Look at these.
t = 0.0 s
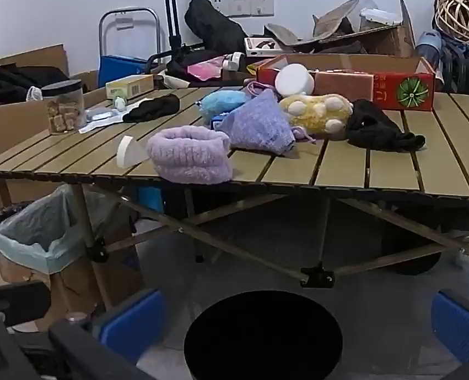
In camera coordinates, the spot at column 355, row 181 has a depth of 432 millimeters.
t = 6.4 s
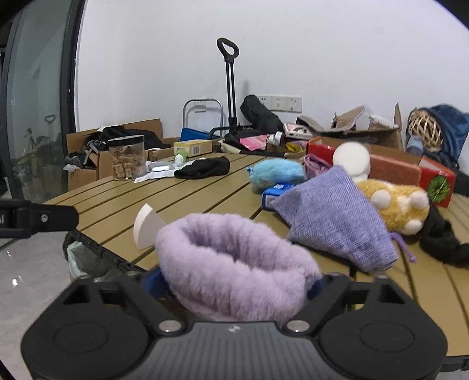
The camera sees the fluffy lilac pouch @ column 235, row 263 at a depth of 98 millimeters.
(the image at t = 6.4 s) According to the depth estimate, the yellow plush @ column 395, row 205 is 182 millimeters from the camera.
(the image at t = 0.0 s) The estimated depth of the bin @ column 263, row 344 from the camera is 635 millimeters.
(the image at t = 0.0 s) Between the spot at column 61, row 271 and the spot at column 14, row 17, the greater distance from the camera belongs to the spot at column 14, row 17.
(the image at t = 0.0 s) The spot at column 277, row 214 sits 1401 millimeters from the camera.
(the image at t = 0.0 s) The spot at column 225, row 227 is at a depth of 1358 millimeters.
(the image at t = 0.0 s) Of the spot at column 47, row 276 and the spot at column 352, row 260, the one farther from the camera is the spot at column 352, row 260.
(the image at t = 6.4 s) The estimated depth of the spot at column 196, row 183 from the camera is 394 millimeters.
